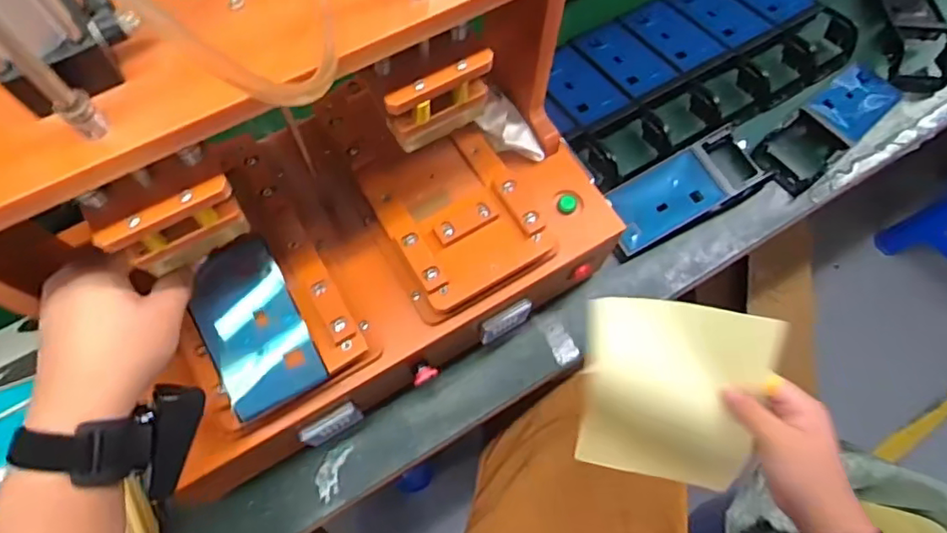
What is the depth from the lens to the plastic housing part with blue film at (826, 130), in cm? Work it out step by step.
Opposite edges: (774, 178), (881, 77)
Physical span parallel to the image plane ≈ 18.3 cm
Span in the image = √((881 - 774)² + (178 - 77)²) = 147 px
Focal length ≈ 570 px
Distance from the camera = focal length · physical span / span in the image = 570 · 18.3 / 147 = 71.0 cm
